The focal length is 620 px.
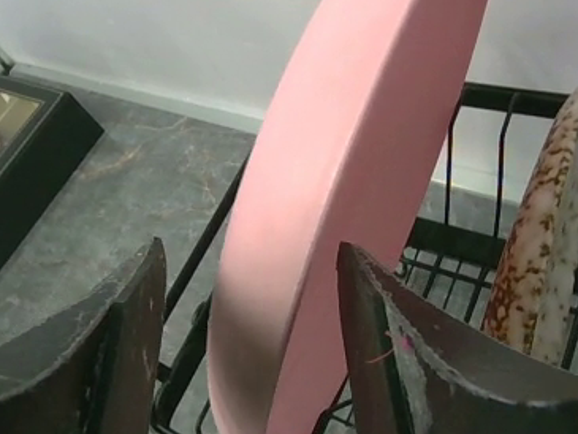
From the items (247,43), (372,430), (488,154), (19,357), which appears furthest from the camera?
(247,43)

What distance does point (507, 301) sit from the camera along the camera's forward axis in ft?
0.605

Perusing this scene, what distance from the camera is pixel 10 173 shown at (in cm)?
67.6

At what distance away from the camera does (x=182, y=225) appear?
0.644 m

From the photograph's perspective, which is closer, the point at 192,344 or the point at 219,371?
the point at 219,371

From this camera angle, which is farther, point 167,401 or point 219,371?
point 167,401

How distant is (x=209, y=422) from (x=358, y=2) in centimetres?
46.1

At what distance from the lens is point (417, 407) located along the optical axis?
0.264ft

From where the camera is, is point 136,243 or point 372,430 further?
point 136,243

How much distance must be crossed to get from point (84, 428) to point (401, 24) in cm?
8.7

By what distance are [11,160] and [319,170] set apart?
645 mm

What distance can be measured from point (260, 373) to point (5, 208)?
63.5cm

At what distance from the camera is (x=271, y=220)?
0.409 feet

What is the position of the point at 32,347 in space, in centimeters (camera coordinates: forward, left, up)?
(8.7, 3.6, -1.8)

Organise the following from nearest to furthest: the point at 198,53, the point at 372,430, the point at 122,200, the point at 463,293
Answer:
the point at 372,430
the point at 463,293
the point at 198,53
the point at 122,200

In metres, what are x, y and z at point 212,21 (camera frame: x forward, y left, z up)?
(0.583, 0.074, 0.189)

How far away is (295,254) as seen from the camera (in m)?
0.119

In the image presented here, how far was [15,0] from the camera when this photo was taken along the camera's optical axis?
0.760 metres

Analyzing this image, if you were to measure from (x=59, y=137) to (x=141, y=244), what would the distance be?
0.180 metres

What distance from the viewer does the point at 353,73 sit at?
117mm

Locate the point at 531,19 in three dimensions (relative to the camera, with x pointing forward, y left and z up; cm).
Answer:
(39.9, -15.7, 12.8)

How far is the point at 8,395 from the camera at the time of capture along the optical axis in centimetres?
6.3

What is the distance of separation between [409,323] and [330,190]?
1.14 inches
